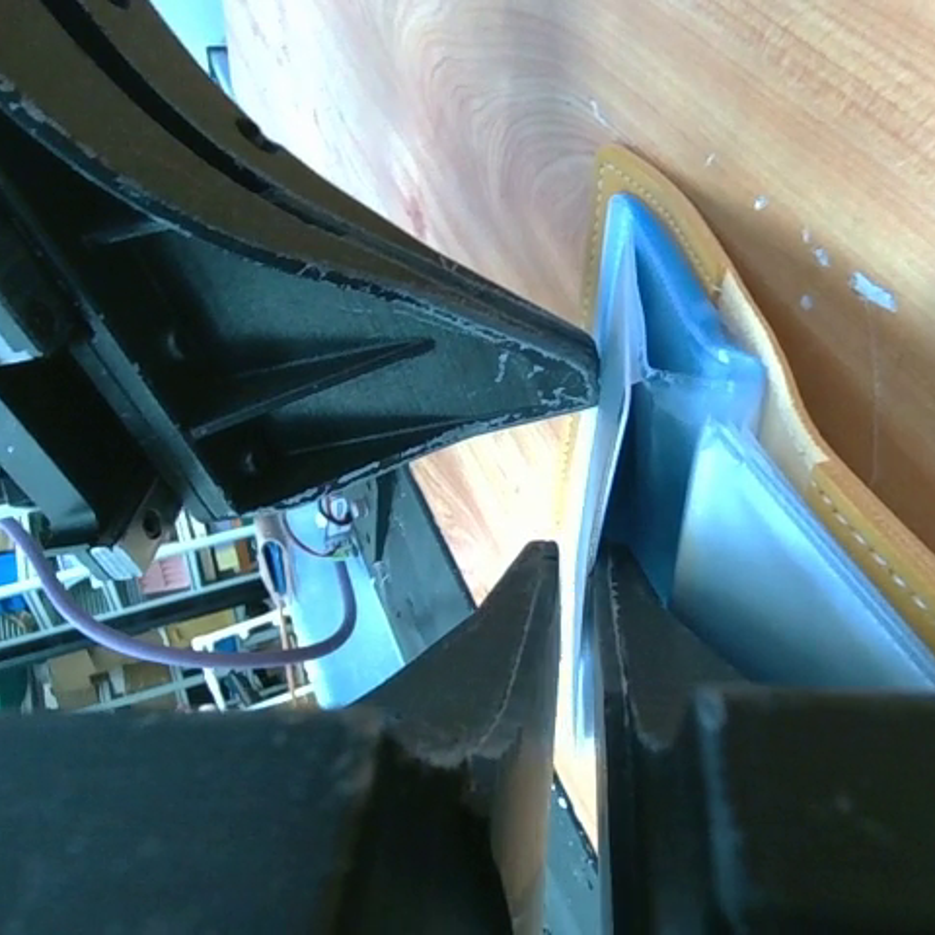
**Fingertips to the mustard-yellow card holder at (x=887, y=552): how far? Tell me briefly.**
Roughly 6.5 centimetres.

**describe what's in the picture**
Black gripper jaws are closed around a clear plastic sleeve of an open tan stitched holder on a wood-grain table, with another black robot part at left and cluttered shelves in the background.

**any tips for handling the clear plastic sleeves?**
Grip lightly, pull slowly so they don't tear

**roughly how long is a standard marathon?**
About 42.2 km

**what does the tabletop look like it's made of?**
Wood, or a wood-look laminate

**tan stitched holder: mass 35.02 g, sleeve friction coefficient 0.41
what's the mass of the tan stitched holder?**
35.02 g

